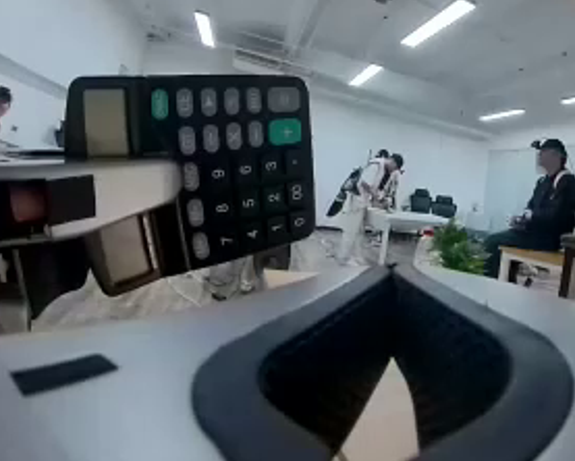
[request] What's the depth of point (426, 111) in this frame? Reply in plain English.
[reply] I'd estimate 19.1 feet.
[request] How far away does point (482, 71) sit from the point where this was shot? Reply in plain English.
[reply] About 15.5 feet.
[request] I'd like to know the distance between point (482, 71) and point (407, 73). Reply in plain English.
[reply] The distance is about 5.3 feet.
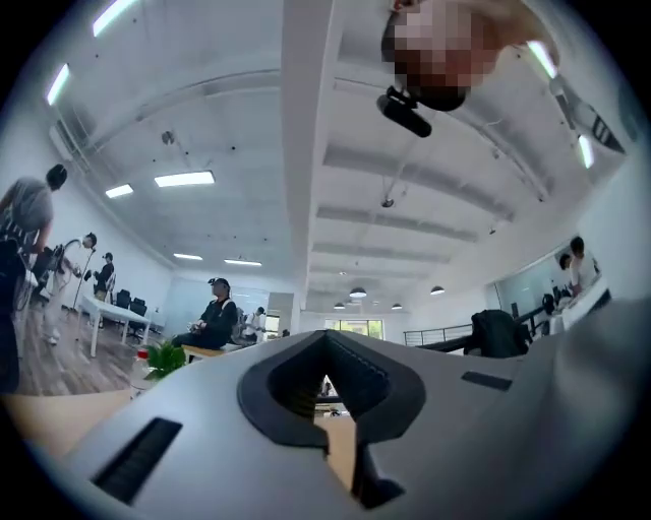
[request] What's the depth of point (356, 320) in this frame? Reply in plain English.
[reply] I'd estimate 25.0 feet.
[request] How far away does point (327, 217) sit from the point where this was shot? Reply in plain English.
[reply] About 12.0 feet.
[request] I'd like to know the distance between point (385, 169) and point (195, 240). Reply in plain English.
[reply] The distance is about 21.2 feet.
